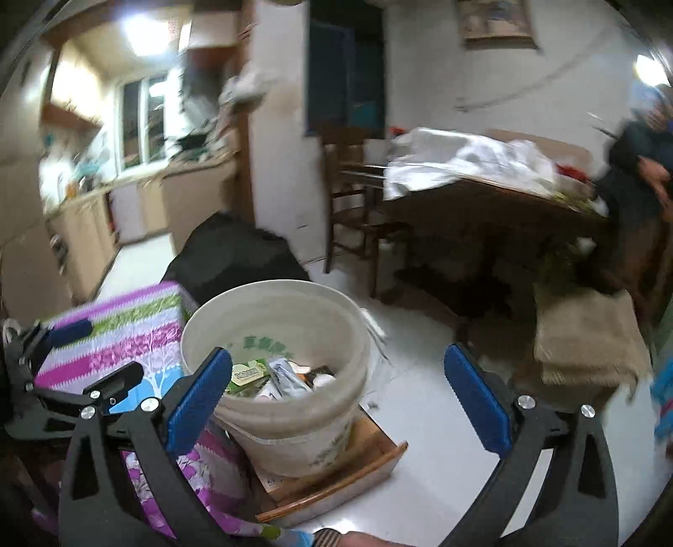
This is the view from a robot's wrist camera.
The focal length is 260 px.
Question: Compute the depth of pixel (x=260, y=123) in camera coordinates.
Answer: roughly 1.28 meters

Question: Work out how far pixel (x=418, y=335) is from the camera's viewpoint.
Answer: roughly 1.15 meters

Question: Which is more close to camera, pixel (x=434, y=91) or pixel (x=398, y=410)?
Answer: pixel (x=398, y=410)

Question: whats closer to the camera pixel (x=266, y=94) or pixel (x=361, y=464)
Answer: pixel (x=361, y=464)

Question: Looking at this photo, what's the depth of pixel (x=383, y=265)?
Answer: roughly 1.81 meters

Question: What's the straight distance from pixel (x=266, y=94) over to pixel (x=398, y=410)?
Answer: roughly 1.74 meters

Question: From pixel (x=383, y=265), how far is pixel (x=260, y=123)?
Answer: roughly 1.25 meters

